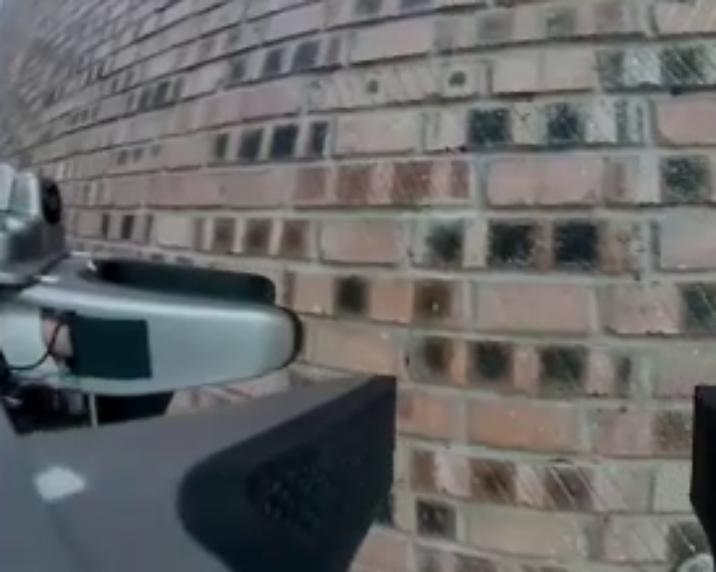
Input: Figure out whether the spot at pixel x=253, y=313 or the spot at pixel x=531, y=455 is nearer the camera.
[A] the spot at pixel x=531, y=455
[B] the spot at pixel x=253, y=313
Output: [B]
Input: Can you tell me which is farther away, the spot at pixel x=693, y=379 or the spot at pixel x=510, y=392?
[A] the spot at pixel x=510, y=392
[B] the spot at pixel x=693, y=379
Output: [A]
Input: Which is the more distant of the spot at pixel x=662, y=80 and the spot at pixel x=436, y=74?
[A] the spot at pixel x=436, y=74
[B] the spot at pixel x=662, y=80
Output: [A]
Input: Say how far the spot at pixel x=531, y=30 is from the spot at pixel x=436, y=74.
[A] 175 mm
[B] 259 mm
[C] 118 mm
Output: [C]
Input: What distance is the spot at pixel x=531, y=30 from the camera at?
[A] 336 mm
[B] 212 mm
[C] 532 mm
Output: [A]
